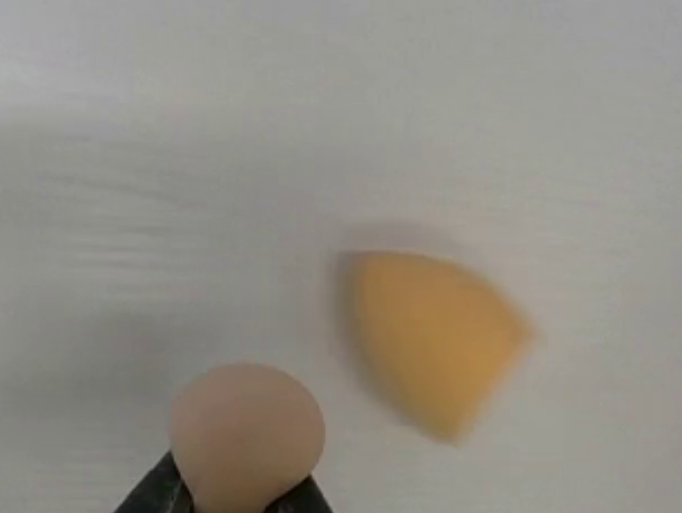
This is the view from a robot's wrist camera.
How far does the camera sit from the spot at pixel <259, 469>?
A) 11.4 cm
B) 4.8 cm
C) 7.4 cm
A

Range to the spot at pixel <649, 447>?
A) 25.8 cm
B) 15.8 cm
A

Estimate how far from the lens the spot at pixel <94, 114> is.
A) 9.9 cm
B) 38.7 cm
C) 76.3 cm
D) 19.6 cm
D

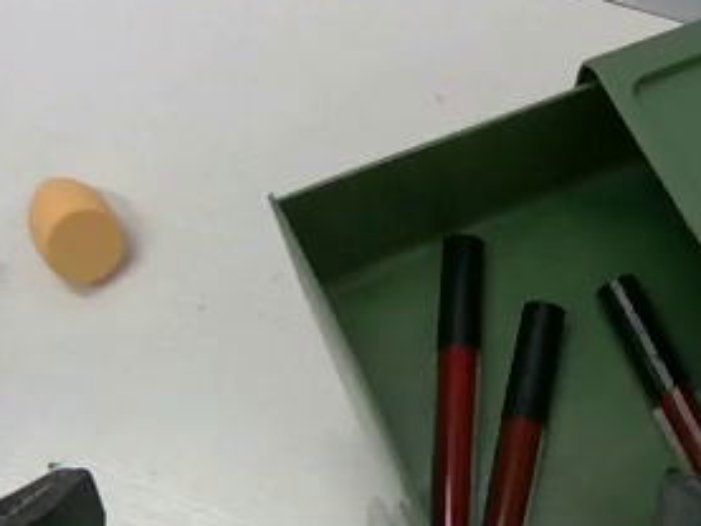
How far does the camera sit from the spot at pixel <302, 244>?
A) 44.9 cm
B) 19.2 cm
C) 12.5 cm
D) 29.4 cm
D

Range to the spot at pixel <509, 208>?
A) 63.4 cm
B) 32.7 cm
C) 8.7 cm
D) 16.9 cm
B

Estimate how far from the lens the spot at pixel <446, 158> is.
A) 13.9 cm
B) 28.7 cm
B

